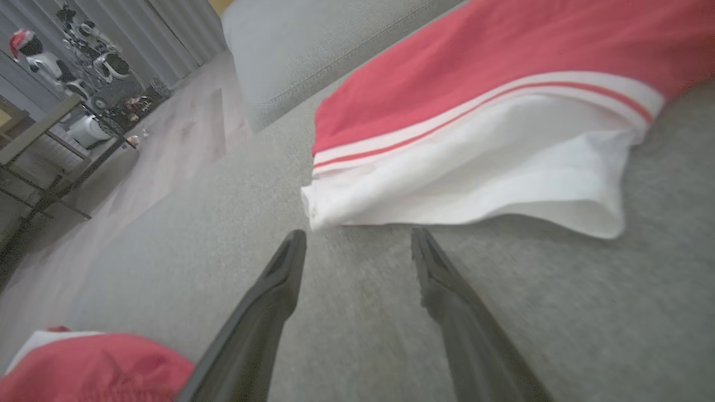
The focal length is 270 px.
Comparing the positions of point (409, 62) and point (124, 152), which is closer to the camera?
point (409, 62)

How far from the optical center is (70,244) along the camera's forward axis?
51.66 inches

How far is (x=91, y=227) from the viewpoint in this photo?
1.330 m

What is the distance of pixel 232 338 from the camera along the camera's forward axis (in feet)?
0.207

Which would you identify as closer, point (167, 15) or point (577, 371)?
point (577, 371)

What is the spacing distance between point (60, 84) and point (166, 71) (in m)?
0.906

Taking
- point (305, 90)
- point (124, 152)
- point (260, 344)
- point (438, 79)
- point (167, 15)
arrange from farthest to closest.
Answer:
point (167, 15), point (124, 152), point (305, 90), point (438, 79), point (260, 344)

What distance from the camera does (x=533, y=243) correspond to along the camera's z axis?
96 mm

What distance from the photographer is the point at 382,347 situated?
0.097 meters

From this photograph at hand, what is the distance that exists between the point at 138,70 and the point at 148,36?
0.350 metres

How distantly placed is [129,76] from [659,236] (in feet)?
11.407

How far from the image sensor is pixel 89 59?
227.3cm

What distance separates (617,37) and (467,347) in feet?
0.422

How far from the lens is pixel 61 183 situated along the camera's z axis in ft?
6.652

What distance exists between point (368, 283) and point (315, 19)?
578 mm

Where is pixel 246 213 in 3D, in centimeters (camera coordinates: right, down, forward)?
(-7.5, 0.0, 18.4)

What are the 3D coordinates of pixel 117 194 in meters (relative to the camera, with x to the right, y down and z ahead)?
(-1.324, -0.102, 1.465)

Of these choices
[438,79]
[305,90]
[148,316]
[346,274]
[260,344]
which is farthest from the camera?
[305,90]

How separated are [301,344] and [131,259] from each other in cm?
19.6

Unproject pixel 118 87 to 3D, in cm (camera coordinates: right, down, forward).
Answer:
(-217.4, -115.0, 239.5)

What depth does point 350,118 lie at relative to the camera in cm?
16.2

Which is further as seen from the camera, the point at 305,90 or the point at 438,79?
the point at 305,90

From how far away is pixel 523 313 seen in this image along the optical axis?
3.37 inches
